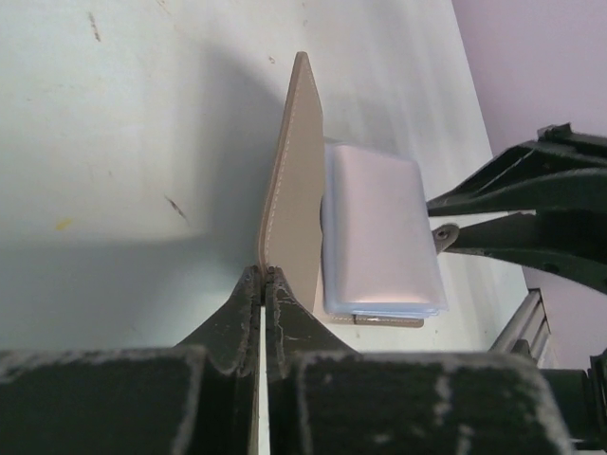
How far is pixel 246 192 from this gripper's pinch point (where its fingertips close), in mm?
52

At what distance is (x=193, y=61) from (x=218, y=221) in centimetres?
7.3

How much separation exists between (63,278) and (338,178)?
0.15 meters

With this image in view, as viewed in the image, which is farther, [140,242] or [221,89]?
[221,89]

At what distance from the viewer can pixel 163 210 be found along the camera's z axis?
147 mm

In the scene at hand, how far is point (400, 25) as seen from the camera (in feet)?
1.40

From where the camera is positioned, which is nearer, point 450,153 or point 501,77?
point 450,153

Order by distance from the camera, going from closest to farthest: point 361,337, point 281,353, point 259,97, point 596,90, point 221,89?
1. point 281,353
2. point 221,89
3. point 259,97
4. point 361,337
5. point 596,90

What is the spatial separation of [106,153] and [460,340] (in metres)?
0.33

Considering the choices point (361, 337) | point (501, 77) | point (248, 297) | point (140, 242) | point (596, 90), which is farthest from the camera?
point (501, 77)

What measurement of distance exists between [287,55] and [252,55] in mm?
34

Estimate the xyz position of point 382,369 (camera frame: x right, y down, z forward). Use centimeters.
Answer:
(0.6, 1.1, 3.3)

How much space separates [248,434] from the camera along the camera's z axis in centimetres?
6.0

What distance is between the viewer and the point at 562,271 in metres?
0.25

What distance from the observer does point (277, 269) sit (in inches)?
5.62

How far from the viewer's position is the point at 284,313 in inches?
3.92

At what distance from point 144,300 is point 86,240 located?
0.091 feet

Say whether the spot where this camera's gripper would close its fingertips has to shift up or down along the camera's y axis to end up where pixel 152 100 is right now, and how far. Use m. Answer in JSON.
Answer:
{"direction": "up", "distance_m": 0.068}

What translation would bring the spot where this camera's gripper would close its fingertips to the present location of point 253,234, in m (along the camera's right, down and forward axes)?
(-0.008, -0.015, 0.035)

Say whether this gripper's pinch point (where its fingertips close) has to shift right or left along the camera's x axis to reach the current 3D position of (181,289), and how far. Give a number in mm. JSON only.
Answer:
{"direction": "left", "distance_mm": 31}

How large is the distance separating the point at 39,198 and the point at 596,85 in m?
0.74

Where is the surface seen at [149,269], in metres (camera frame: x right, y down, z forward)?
(-0.054, 0.015, 0.137)

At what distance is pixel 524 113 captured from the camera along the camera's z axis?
678 millimetres

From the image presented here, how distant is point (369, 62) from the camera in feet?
1.10

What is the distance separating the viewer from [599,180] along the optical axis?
0.686 feet

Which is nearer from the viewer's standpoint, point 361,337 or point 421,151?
point 361,337

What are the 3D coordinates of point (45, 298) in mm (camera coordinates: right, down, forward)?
(-73, 20, 109)
